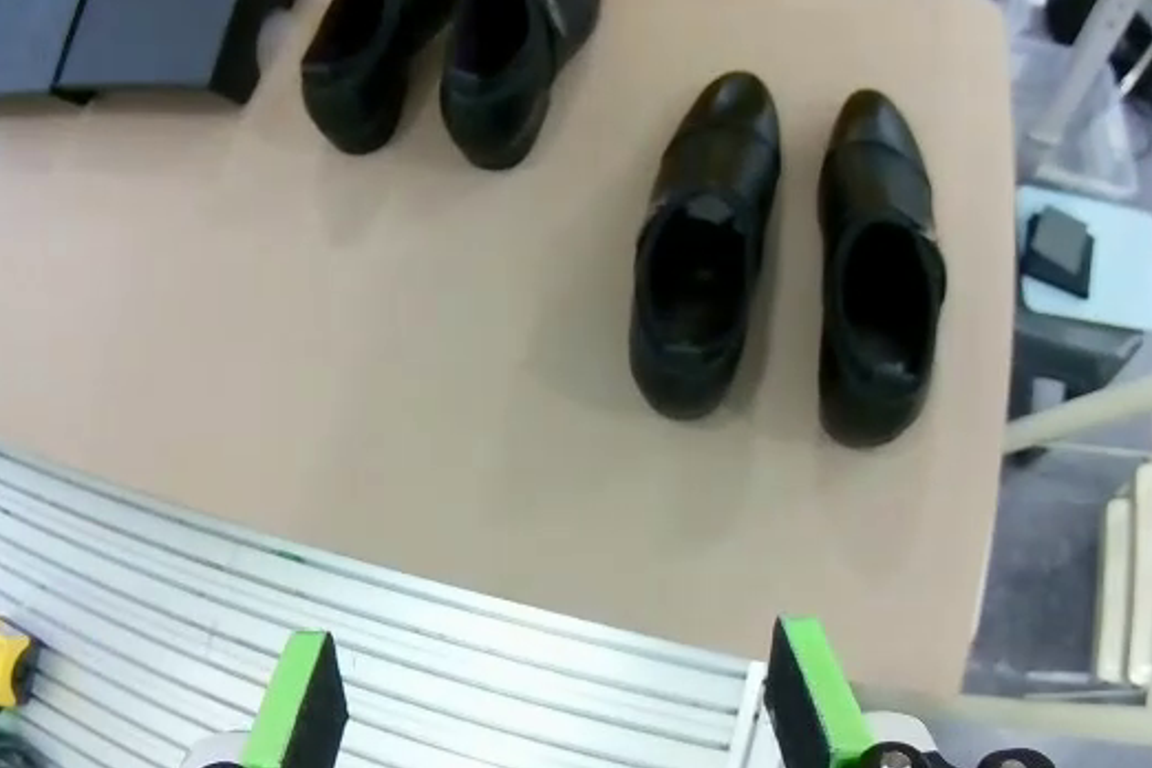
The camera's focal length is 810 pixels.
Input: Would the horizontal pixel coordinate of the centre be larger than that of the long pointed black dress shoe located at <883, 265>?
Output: no
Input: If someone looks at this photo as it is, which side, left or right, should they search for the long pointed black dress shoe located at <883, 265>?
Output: right
